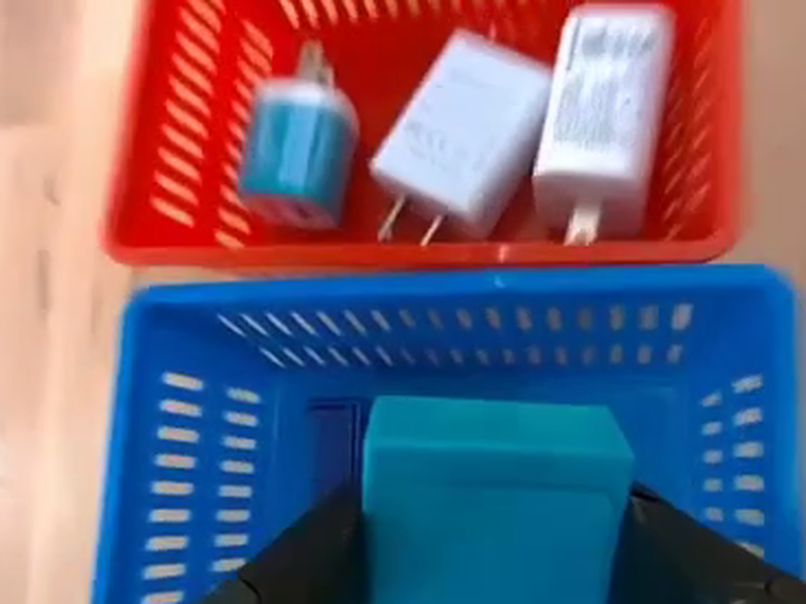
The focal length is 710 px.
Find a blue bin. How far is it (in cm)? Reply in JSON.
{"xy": [260, 359], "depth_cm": 21.0}
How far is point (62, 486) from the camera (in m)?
0.240
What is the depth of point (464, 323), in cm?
17.0
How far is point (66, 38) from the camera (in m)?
0.274
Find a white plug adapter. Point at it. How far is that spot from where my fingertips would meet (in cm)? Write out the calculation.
Where the fingertips would meet: at (485, 508), depth ≈ 11.0 cm
White plug adapter: at (453, 157), depth ≈ 19.1 cm
Forward = object depth - fingertip depth = 19.1 - 11.0 = 8.1 cm
Right of the fingertips ≈ -0.1 cm
Down from the fingertips ≈ -8.0 cm
Total distance = √(forward² + right² + down²) = √(8.1² + (-0.1)² + (-8.0)²) = 11.4 cm
